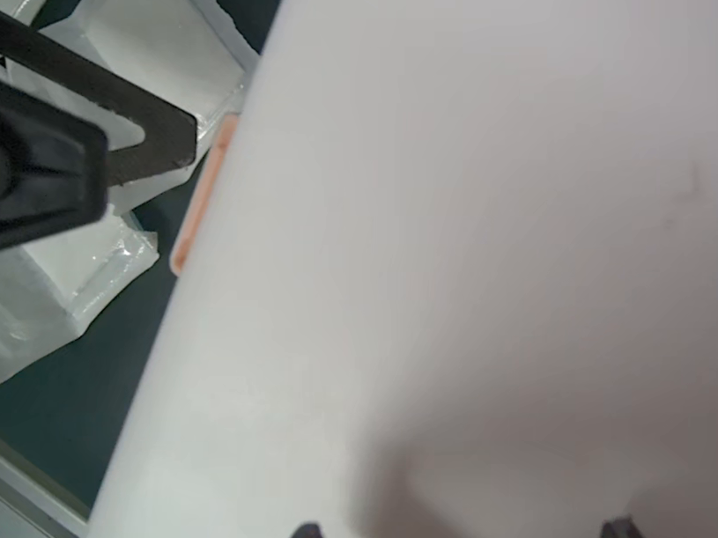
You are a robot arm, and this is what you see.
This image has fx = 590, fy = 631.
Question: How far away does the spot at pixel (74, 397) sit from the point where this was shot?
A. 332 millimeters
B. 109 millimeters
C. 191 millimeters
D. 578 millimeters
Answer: A.

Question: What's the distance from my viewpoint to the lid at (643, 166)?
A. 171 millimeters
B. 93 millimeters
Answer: B.

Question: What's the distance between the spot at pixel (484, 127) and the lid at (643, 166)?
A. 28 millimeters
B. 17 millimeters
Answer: A.

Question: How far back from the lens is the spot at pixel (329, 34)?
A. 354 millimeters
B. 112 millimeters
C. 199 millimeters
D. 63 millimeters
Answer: B.

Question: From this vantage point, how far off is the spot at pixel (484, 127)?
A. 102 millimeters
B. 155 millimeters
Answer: A.

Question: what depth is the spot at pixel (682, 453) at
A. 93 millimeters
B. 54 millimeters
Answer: A.

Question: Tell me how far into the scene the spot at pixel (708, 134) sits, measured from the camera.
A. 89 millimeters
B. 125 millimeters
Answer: A.

